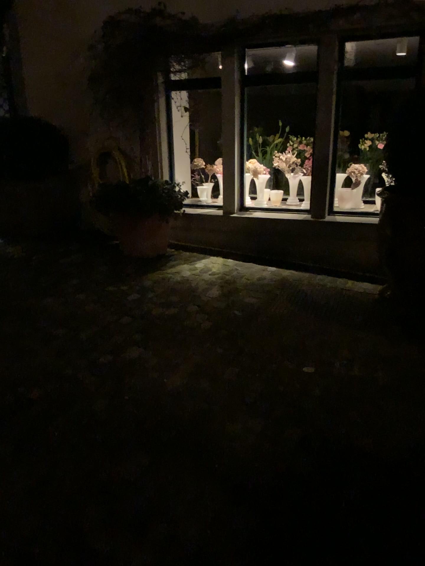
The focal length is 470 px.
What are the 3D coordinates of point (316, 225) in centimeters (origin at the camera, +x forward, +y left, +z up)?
(405, -90, 44)

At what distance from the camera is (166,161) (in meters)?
4.48

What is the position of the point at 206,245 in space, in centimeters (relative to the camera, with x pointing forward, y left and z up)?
(443, 5, 30)

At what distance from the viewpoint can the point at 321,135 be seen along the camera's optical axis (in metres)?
3.86

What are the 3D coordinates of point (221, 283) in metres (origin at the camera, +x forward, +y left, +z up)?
(3.66, -0.08, -0.05)

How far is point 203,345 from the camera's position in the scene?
8.88 feet

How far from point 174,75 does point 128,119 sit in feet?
2.09

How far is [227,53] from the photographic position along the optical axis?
154 inches

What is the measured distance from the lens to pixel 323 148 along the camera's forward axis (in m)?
3.88

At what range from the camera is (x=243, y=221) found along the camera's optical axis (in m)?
4.30

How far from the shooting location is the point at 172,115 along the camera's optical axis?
397 centimetres

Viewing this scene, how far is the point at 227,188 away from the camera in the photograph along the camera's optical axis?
4320 mm

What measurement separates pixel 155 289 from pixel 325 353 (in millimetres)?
1388

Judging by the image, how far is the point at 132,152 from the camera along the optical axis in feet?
14.9
